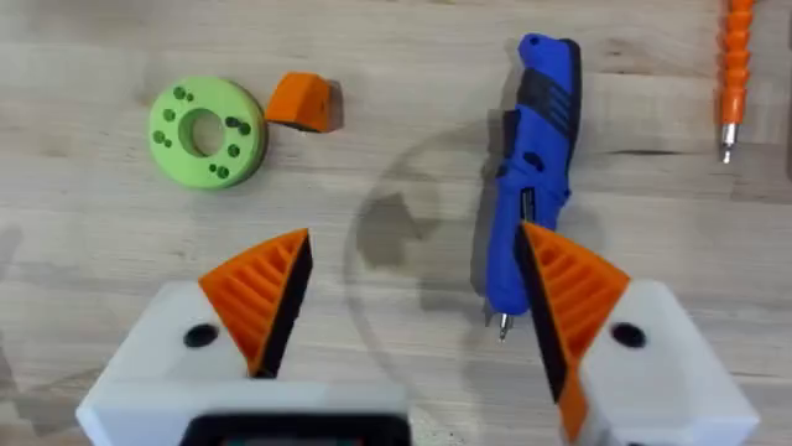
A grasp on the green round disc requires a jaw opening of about 9.0 centimetres.
